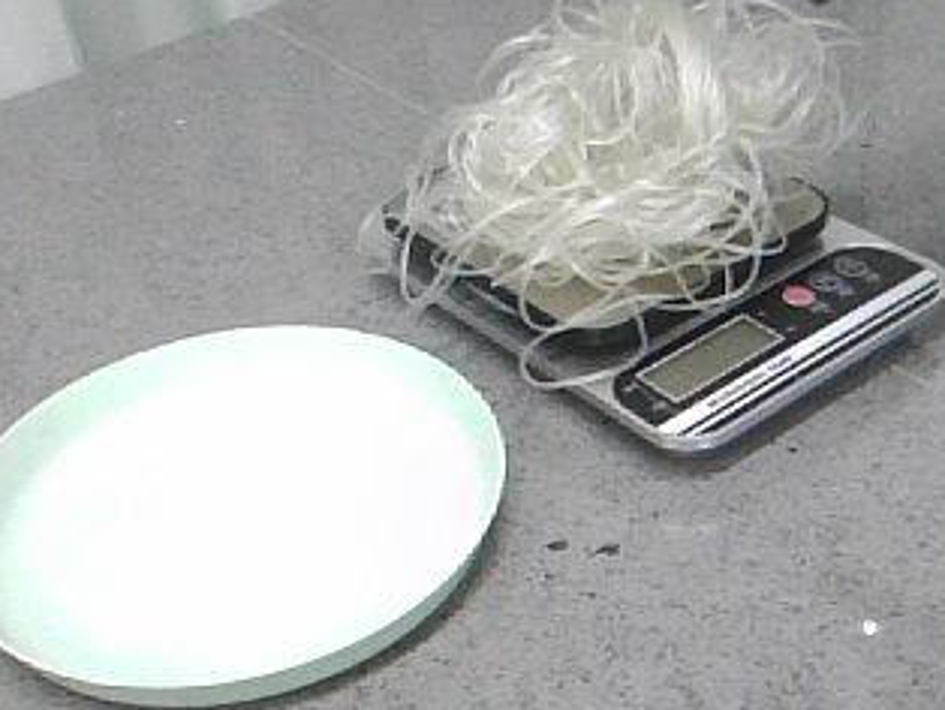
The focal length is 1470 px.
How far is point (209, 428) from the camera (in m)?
0.538
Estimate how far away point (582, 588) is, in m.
0.469
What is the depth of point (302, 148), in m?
0.722
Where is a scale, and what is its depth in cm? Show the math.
Location: (832, 299)
Endpoints: (541, 372), (944, 273)
Size in the image = sqrt((944 - 541)**2 + (372 - 273)**2) = 415 px
Real size ~ 15.8 cm
Distance from the camera = focal length * real size / size in the image = 1470 * 15.8 / 415 = 56.0 cm
